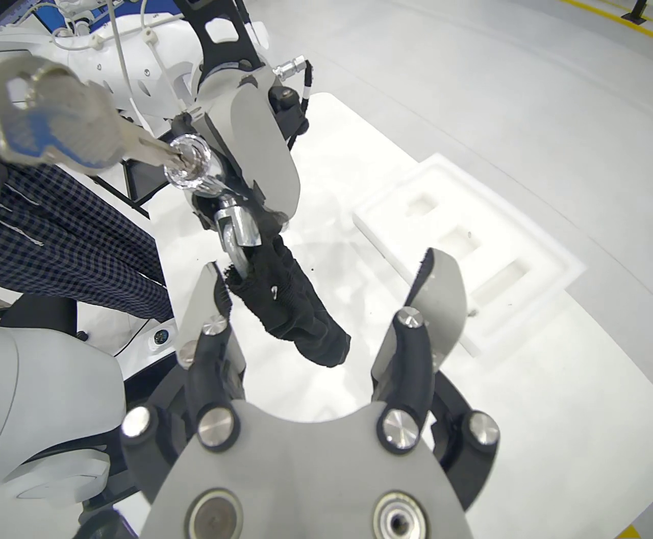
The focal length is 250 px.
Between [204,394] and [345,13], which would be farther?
[345,13]

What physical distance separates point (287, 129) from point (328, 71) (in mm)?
2067

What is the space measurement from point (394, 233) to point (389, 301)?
117 mm

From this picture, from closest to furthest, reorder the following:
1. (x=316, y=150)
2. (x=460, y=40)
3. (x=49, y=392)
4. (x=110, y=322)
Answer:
(x=49, y=392) < (x=316, y=150) < (x=110, y=322) < (x=460, y=40)

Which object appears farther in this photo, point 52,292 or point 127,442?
point 52,292

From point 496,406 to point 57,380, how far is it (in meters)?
0.620

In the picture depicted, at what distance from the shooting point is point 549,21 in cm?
143.3

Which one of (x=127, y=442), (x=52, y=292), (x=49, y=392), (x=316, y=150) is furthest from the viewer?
(x=52, y=292)

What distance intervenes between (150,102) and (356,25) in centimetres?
249.1

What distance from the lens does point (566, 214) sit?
0.947 metres

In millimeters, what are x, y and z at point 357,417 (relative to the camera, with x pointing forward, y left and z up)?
(63, -11, -41)

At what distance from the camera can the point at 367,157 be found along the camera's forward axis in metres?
0.543

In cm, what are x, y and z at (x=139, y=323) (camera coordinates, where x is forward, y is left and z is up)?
(127.7, 93.5, -33.2)

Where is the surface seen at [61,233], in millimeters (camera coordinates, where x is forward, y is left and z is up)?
(647, 706, 79)

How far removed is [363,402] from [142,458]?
360 mm

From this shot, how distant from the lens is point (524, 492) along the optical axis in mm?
274

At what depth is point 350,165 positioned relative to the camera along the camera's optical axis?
0.547 meters

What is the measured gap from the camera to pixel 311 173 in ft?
1.863

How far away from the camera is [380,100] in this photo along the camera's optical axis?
1472 millimetres

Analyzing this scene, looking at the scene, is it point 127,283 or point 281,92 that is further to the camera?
point 127,283

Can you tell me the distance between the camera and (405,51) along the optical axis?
161.5 centimetres

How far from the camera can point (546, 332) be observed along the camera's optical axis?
13.27 inches

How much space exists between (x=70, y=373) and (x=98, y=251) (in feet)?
1.745
